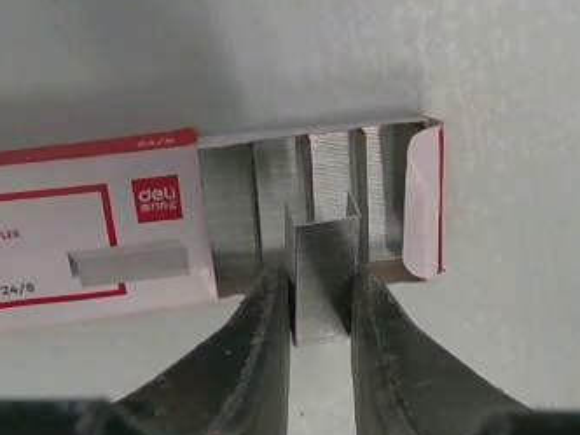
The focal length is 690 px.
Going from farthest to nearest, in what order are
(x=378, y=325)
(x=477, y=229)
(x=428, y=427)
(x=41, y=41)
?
(x=477, y=229), (x=41, y=41), (x=378, y=325), (x=428, y=427)

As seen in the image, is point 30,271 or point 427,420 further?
point 30,271

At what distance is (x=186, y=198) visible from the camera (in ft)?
0.492

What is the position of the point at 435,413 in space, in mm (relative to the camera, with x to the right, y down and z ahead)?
(16, 21, 74)

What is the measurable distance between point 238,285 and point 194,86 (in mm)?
47

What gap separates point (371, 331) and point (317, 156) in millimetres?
61

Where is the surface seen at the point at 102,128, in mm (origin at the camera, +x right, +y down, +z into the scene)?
(-42, -20, 154)

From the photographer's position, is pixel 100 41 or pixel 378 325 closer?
pixel 378 325

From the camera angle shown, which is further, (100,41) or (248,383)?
(100,41)

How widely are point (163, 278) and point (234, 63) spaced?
0.050m

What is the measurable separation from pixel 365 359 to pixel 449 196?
0.077 meters

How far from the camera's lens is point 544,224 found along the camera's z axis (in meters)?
0.170

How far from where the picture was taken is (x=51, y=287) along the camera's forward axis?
0.155m

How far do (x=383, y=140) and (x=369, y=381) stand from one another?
82 millimetres

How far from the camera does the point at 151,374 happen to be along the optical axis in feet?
0.587

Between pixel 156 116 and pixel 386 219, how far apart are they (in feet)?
0.194

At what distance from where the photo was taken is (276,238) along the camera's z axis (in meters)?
0.162

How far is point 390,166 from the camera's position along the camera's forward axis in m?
0.160

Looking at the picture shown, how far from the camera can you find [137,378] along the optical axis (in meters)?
0.179

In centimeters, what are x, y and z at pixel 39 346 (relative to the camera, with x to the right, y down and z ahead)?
(-6.2, 3.2, 17.4)

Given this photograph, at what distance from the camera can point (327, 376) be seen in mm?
183

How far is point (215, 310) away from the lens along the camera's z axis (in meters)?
0.173

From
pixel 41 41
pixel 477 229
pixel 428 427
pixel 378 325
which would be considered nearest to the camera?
pixel 428 427
